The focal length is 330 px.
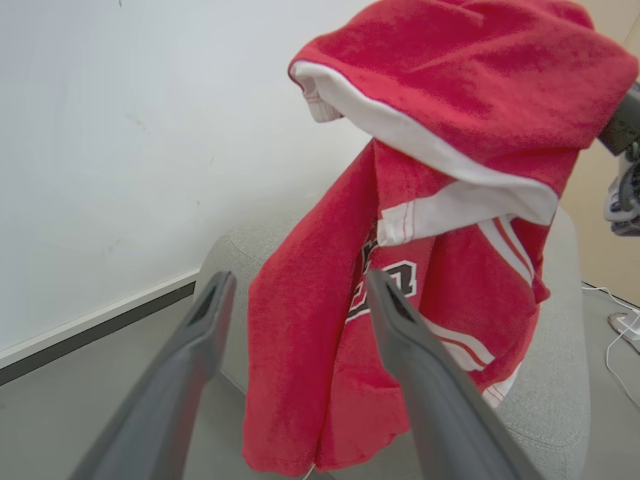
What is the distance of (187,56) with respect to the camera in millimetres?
550

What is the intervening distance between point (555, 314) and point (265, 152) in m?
0.670

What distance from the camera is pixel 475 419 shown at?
0.061 meters

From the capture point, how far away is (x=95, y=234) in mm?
538

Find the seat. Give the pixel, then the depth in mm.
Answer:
(560,387), 382 mm

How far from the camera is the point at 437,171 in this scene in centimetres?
14.7

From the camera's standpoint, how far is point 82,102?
44.4 cm

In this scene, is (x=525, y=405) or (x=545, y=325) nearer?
(x=525, y=405)

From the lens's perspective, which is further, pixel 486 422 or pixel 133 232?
pixel 133 232

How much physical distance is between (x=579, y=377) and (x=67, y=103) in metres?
0.772

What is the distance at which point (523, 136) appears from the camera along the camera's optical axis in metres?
0.140

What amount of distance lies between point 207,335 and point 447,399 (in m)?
0.056

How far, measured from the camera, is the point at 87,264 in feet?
1.792

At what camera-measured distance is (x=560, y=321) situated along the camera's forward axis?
0.466 meters

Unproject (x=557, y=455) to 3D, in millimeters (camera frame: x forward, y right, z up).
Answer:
(330, 244, -221)

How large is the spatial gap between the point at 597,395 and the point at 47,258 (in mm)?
1359

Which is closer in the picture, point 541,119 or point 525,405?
point 541,119

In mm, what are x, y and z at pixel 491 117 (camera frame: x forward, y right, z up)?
(141, 71, 51)
